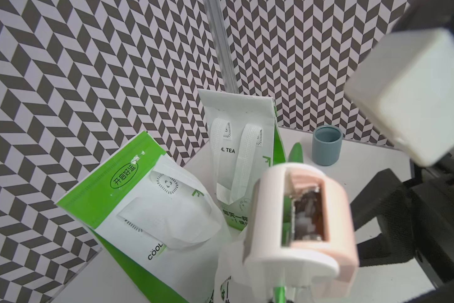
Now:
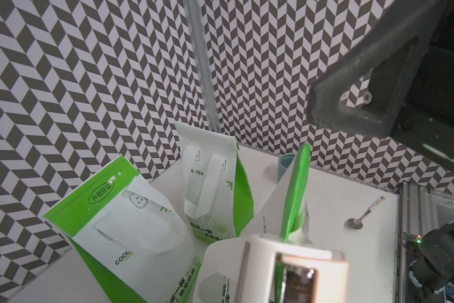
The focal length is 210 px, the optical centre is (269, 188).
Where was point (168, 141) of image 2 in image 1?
[191, 126]
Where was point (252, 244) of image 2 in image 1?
moved
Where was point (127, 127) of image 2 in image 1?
[148, 113]
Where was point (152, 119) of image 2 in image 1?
[173, 103]
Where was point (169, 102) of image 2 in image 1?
[188, 84]
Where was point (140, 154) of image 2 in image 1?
[164, 142]
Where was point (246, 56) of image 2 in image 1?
[268, 19]
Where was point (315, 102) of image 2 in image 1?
moved
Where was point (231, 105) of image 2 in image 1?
[253, 82]
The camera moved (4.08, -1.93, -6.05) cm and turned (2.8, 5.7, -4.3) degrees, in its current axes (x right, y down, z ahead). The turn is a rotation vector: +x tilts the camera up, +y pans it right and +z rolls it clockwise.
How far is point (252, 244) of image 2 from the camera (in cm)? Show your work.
Match in image 1: it moved, so can't triangulate
Estimated depth ≈ 6.3 cm
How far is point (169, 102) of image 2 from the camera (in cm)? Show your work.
Match in image 1: (188, 84)
Lens distortion: small, but non-square pixels can throw off triangulation
Estimated depth ≈ 63.7 cm
